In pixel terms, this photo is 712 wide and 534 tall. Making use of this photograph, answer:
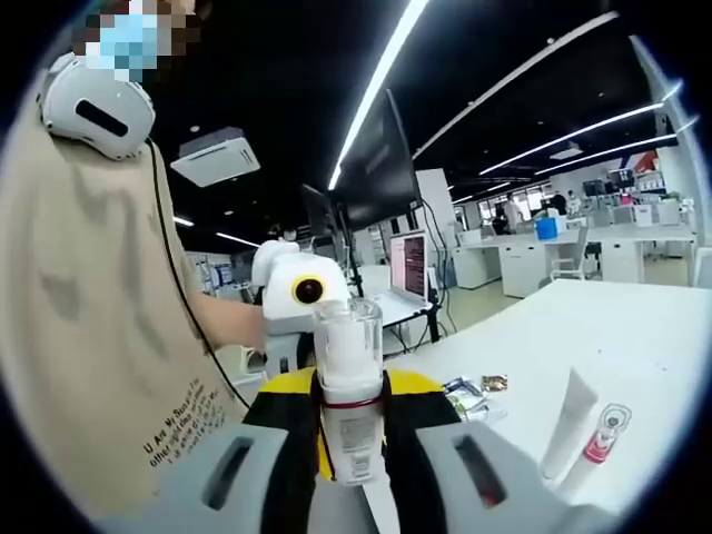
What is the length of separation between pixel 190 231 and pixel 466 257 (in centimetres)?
572.6

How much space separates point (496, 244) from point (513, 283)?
60.3cm

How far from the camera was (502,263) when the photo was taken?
2676mm

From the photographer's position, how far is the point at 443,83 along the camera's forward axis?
1.979m

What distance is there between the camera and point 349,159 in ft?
3.242

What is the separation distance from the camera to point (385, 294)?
101.6cm

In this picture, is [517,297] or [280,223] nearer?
[517,297]

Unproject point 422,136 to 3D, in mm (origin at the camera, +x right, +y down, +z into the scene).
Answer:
(1132, -2148, 3306)

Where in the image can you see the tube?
(565,421)

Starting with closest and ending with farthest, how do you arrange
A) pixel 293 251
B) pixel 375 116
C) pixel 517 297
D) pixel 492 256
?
pixel 293 251 → pixel 375 116 → pixel 517 297 → pixel 492 256

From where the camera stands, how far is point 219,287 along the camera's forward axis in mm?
4802

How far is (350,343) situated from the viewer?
97 mm

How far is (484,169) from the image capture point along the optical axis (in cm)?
450.5

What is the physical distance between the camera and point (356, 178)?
3.136 feet

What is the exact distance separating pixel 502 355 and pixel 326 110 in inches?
108.37

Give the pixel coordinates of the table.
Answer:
(623, 334)

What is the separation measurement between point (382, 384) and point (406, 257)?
2.577ft

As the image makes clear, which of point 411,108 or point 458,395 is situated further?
point 411,108

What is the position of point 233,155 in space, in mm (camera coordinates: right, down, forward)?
(-1401, -1305, 2253)
